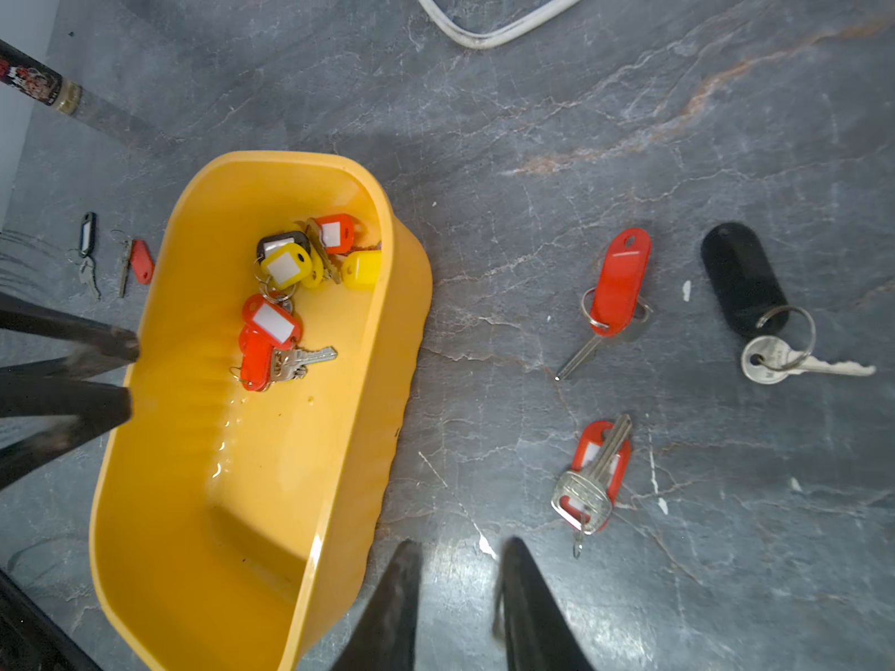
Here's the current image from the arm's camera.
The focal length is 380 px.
1. Give the round-headed black-tagged key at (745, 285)'s coordinates in the camera frame, in centimeters, with axes x right, y down, z forward.
[12.0, -1.9, 15.8]
2. What are the components, in centimeters, of the vector that starts at the fingertips and ends at the red tag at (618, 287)? Use camera axes x right, y down, z forward.
[7.1, -7.0, 7.4]
